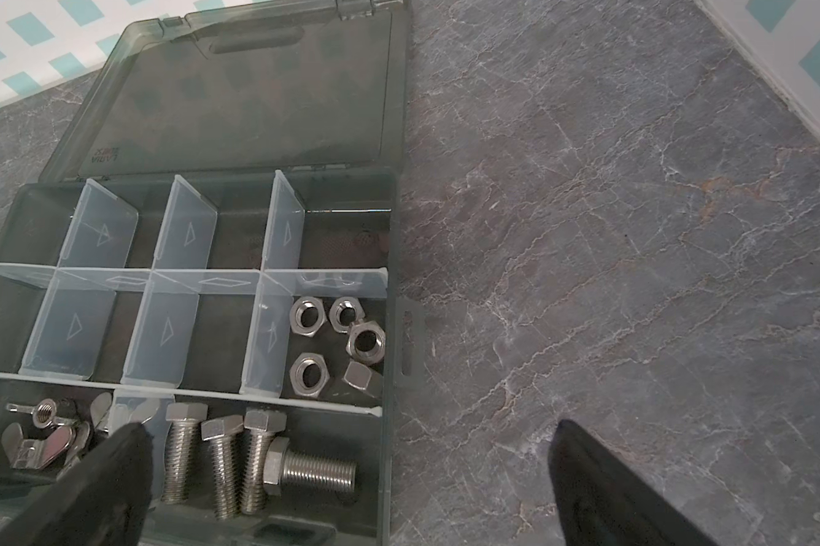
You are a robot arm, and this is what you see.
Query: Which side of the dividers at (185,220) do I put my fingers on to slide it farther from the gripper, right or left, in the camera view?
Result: right
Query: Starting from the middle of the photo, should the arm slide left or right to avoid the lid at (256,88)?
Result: right
